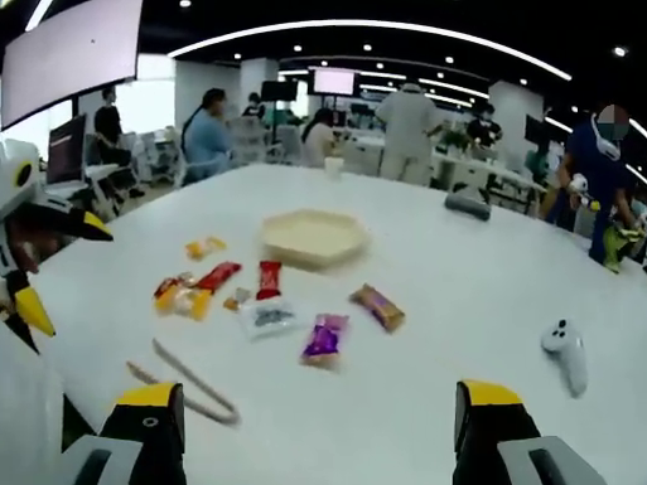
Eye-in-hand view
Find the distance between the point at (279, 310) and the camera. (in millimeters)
Depth: 333 millimeters.
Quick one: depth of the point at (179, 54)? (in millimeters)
Looks like 4066 millimeters.
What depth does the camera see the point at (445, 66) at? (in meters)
Maybe 4.448 meters.
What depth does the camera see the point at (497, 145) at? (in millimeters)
I'd estimate 3294 millimeters.
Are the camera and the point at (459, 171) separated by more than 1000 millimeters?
yes
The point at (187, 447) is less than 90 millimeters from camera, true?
no
